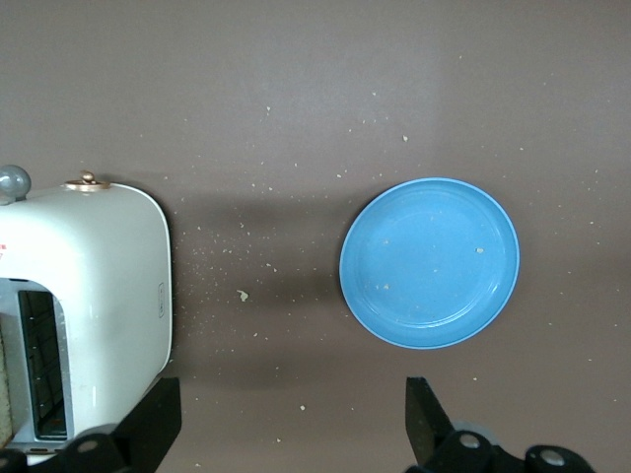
1. Determine if the toaster sits right or left of the plate @ (430, 255) in the picture.
left
2. Does moving the toaster to where the plate @ (430, 255) is mean moving it farther from the camera or closer to the camera?
farther
